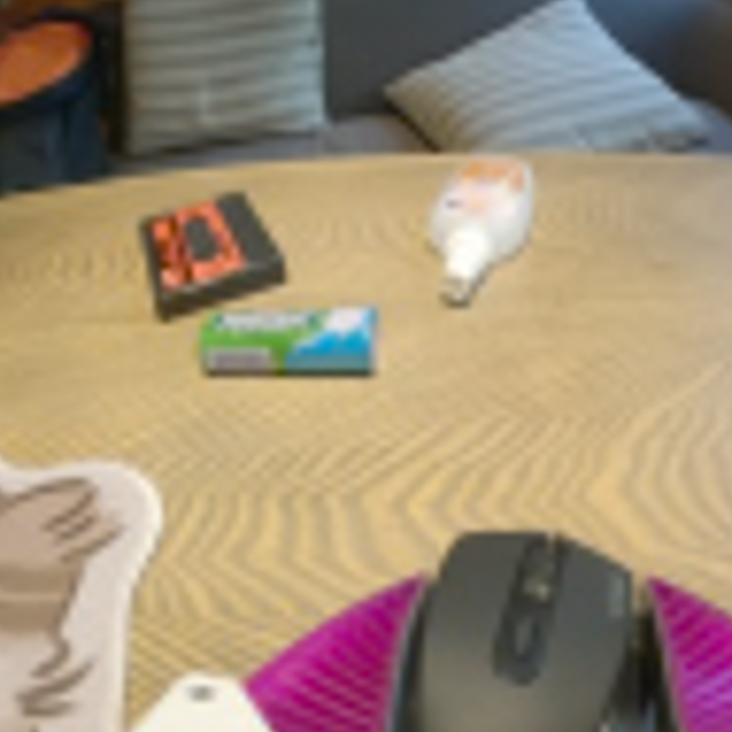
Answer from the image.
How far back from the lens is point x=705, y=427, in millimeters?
approximately 260 millimeters

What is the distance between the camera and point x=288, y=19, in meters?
approximately 1.195 meters

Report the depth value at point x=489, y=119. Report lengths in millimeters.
approximately 1070 millimeters

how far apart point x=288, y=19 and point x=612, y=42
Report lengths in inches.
approximately 25.4 inches

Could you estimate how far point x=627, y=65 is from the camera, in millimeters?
approximately 1100 millimeters

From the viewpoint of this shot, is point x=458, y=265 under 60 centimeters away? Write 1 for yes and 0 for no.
1

